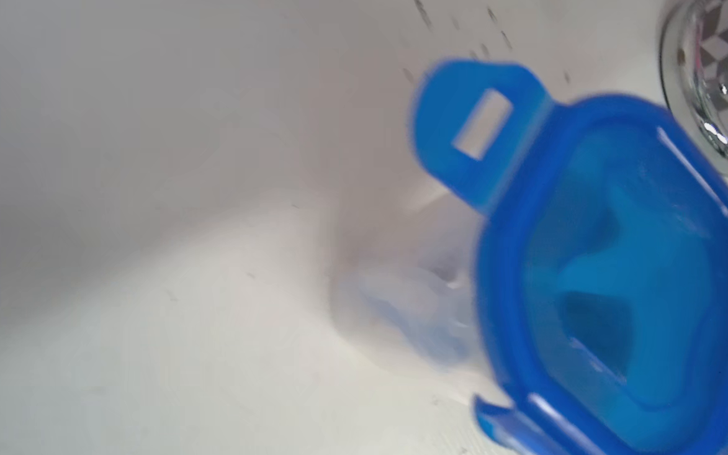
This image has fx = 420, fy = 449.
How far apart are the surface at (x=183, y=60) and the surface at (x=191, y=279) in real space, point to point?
102 mm
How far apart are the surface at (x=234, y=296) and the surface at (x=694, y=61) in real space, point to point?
380 mm
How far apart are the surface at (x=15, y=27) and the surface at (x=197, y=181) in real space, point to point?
97 mm
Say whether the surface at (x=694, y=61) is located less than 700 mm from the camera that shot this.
yep
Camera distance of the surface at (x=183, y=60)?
209 mm
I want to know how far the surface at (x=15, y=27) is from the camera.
185 mm
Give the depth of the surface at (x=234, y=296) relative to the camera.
201 mm
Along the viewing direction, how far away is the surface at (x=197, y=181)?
203 mm
